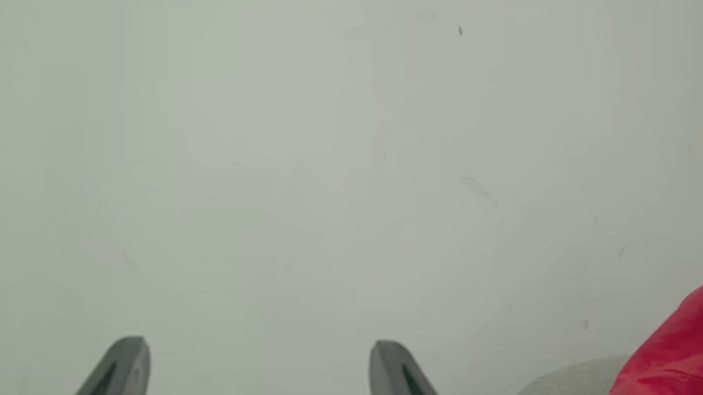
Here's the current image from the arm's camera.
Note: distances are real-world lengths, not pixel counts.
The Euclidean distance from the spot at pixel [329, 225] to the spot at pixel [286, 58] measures 184 mm.
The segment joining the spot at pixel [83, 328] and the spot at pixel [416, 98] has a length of 502 mm.
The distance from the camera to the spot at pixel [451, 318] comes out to 692 mm.
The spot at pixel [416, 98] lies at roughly 636 mm from the camera.
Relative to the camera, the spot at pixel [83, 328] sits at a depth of 698 mm.
